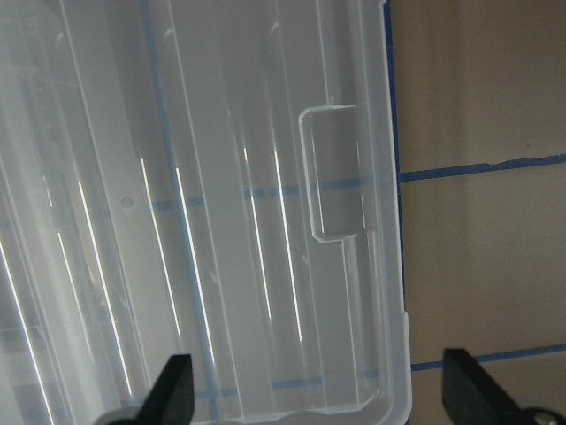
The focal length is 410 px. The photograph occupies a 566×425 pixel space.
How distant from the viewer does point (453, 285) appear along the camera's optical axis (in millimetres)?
491

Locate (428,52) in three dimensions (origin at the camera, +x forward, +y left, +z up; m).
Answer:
(0.428, -0.150, 0.166)

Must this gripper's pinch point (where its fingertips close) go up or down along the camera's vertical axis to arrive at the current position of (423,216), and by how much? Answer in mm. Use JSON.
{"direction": "up", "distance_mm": 53}

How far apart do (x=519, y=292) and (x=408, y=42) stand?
0.323 m

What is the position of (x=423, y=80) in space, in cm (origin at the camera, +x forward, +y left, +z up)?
(43.4, -14.6, 14.0)

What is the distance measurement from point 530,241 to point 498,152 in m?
0.116

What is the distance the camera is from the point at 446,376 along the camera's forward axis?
0.460 feet

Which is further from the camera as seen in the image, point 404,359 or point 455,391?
point 404,359

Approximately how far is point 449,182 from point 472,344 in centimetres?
20.9

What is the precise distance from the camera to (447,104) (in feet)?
1.448

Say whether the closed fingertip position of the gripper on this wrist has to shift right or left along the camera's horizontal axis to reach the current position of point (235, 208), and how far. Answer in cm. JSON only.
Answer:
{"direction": "left", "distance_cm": 5.4}

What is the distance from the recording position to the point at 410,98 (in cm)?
43.8

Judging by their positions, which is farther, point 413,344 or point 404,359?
point 413,344

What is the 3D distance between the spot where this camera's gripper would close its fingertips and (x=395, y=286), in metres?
0.131

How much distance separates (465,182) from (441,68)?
127 millimetres

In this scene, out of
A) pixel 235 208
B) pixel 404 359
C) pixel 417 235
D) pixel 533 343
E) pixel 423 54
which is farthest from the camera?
pixel 533 343

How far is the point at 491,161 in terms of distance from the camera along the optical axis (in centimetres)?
45.8

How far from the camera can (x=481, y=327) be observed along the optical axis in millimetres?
505

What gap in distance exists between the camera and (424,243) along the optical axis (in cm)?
47.7

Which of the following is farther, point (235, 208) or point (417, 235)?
point (417, 235)

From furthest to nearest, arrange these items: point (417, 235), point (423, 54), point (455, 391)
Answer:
point (417, 235)
point (423, 54)
point (455, 391)

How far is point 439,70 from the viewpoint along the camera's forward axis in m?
0.433

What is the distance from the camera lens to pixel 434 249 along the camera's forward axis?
0.479 metres

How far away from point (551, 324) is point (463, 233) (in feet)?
0.569

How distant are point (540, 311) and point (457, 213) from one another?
6.76 inches

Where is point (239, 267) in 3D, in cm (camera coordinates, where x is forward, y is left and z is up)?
(36.7, 4.1, -4.9)

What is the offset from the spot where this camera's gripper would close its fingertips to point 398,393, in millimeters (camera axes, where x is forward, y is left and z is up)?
(135, -70, -72)
